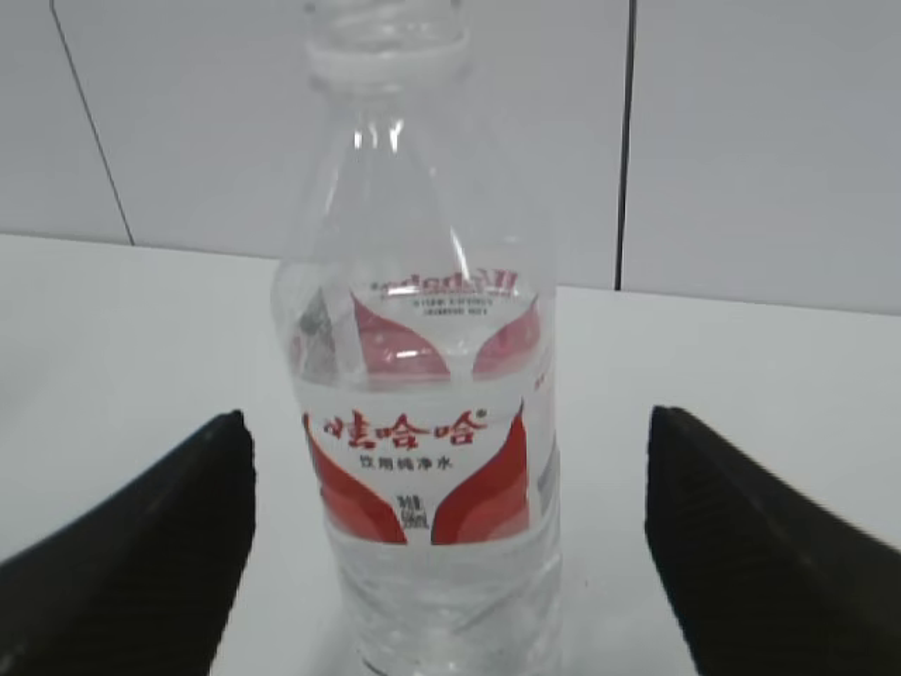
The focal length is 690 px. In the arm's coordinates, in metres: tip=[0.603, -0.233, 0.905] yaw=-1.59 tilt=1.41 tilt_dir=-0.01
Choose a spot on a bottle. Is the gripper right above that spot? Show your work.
Bottle: pixel (424, 424)
Going straight down, the gripper lands: below the picture
Offset right in the picture ≈ -0.004 m
Offset up in the picture ≈ 0.021 m
Picture right, in the arm's axes = (cos(yaw), sin(yaw)) = (cos(-1.59), sin(-1.59)) = (-0.019, -1.000)
Picture up, in the arm's axes = (-sin(yaw), cos(yaw)) = (1.000, -0.019)
Move = offset right · picture right + offset up · picture up = -0.004 · (-0.019, -1.000) + 0.021 · (1.000, -0.019) = (0.021, 0.004) m
New position = tip + move = (0.603, -0.233) + (0.021, 0.004) = (0.624, -0.229) m
Distance to move = √(0.021² + 0.004²) = 0.021 m
Lined up (within 0.02 m)? 0.021 ≥ 0.02, so no
